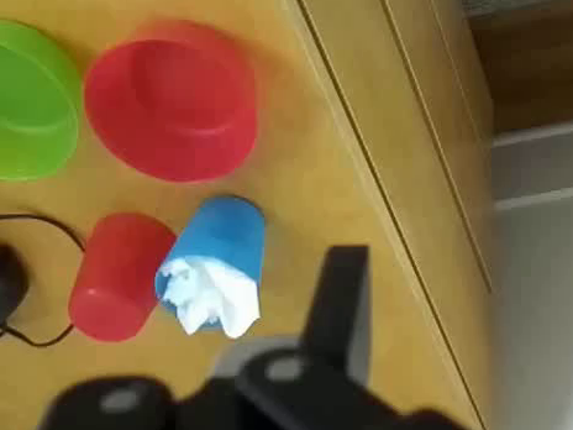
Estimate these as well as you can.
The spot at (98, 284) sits 0.719 m from the camera.
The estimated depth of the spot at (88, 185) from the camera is 0.755 m.
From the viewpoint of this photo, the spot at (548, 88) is 1.490 m away.
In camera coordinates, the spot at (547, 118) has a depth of 1.525 m.
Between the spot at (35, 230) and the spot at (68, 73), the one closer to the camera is the spot at (68, 73).
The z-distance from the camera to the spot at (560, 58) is 1.447 m.
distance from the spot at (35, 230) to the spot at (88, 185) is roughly 0.073 m
